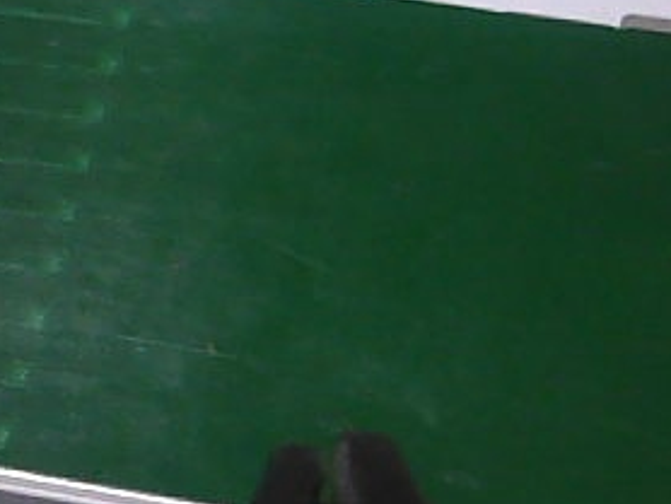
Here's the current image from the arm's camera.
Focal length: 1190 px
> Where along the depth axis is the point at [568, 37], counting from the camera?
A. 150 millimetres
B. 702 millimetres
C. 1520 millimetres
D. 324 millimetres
D. 324 millimetres
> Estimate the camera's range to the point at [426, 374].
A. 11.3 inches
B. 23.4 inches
A. 11.3 inches
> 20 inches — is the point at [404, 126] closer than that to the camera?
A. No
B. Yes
B. Yes
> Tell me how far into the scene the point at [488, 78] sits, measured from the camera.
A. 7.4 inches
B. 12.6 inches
B. 12.6 inches
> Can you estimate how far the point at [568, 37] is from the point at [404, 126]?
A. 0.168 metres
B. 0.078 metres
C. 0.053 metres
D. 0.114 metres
C. 0.053 metres
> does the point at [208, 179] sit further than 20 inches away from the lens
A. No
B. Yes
A. No
